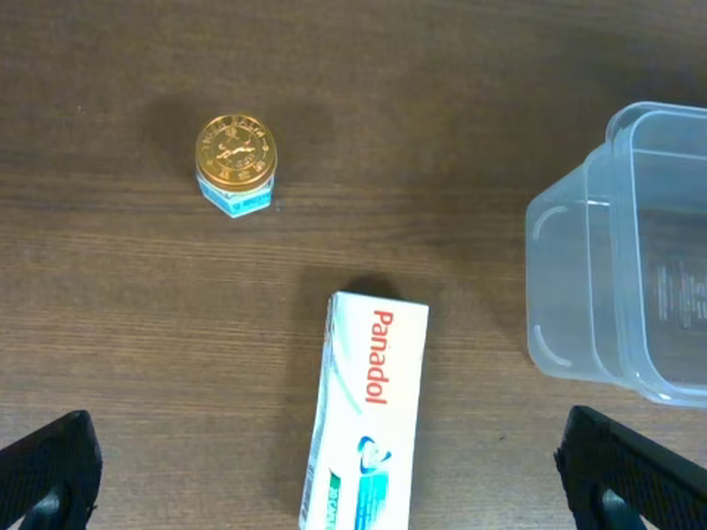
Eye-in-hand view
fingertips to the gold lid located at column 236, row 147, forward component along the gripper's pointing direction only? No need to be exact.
17 centimeters
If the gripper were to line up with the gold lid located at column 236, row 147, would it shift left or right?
Left
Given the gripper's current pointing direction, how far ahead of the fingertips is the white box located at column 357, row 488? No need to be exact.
9 centimeters
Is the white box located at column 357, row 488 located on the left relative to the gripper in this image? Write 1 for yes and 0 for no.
0
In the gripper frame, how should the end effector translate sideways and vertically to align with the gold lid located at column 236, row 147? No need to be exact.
5 centimeters left, 2 centimeters up
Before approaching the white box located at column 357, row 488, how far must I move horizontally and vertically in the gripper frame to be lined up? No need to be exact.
1 centimeter to the right, then 13 centimeters down
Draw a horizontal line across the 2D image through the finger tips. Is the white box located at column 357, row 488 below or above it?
Below
